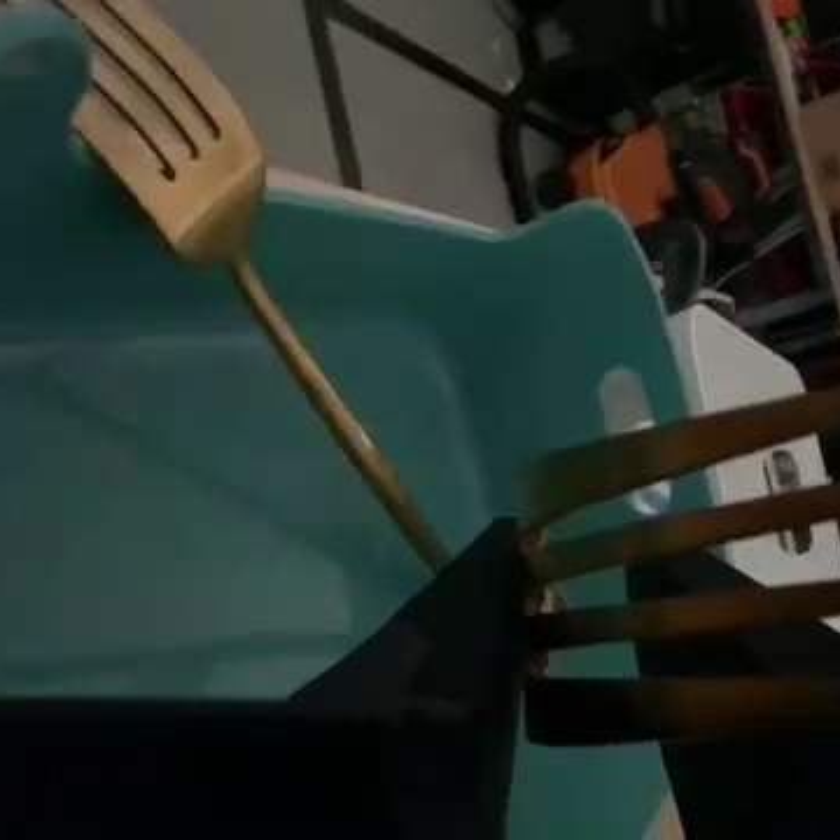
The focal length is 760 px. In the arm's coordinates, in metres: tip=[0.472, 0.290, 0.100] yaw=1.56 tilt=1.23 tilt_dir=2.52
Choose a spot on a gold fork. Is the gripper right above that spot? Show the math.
Gold fork: pixel (162, 120)
Going straight down, the gripper lands at: (161, 648)
Gap right in the image ~ -0.058 m
Gap up in the image ~ 0.062 m
Image right, in the arm's axes = (cos(yaw), sin(yaw)) = (cos(1.56), sin(1.56)) = (0.011, 1.000)
Image up, in the arm's axes = (-sin(yaw), cos(yaw)) = (-1.000, 0.011)
Move = gap right * image right + gap up * image up = -0.058 * (0.011, 1.000) + 0.062 * (-1.000, 0.011) = (-0.063, -0.057) m
Target = tip + move = (0.472, 0.290) + (-0.063, -0.057) = (0.409, 0.233) m
Distance to move = sqrt((-0.063)**2 + (-0.057)**2) = 0.085 m
Lined up (within 0.02 m)? 0.085 >= 0.02, so no
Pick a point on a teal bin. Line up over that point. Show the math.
Teal bin: pixel (87, 523)
Going straight down, the gripper lands at: (161, 648)
Gap right in the image ~ -0.023 m
Gap up in the image ~ 0.020 m
Image right, in the arm's axes = (cos(yaw), sin(yaw)) = (cos(1.56), sin(1.56)) = (0.011, 1.000)
Image up, in the arm's axes = (-sin(yaw), cos(yaw)) = (-1.000, 0.011)
Move = gap right * image right + gap up * image up = -0.023 * (0.011, 1.000) + 0.020 * (-1.000, 0.011) = (-0.020, -0.023) m
Target = tip + move = (0.472, 0.290) + (-0.020, -0.023) = (0.452, 0.267) m
Distance to move = sqrt((-0.020)**2 + (-0.023)**2) = 0.030 m
Lined up before the move (within 0.02 m)? 0.030 >= 0.02, so no
